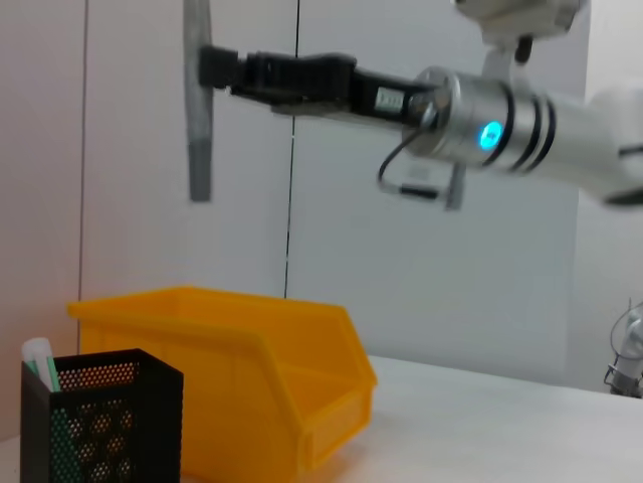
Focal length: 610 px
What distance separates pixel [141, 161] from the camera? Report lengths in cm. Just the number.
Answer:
64.0
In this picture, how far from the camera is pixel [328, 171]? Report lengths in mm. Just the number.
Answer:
901
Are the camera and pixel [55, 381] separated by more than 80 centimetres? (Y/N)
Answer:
N
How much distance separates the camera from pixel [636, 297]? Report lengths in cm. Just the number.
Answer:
219.3
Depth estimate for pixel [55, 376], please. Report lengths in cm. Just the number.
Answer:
36.3
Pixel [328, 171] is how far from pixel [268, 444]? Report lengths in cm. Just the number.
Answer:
54.3
